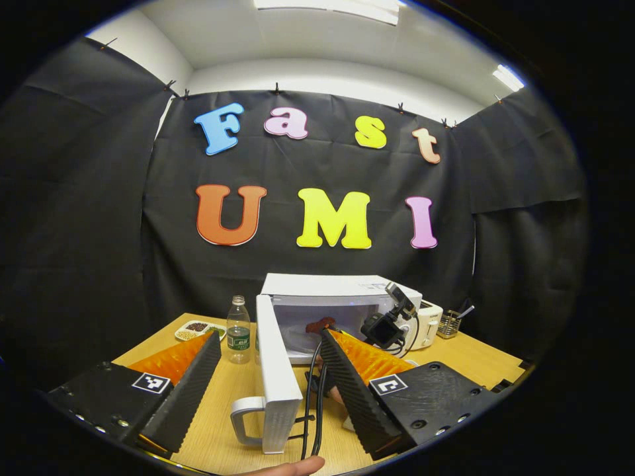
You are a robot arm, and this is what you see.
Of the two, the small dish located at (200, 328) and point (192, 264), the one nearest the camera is the small dish located at (200, 328).
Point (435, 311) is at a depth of 0.531 m.
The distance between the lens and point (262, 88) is 0.897 m.
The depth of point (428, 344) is 0.519 m.
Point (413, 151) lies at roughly 1.007 m from the camera.
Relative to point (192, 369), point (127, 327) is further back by 0.422 m.
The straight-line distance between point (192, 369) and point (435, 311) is 0.644 m.
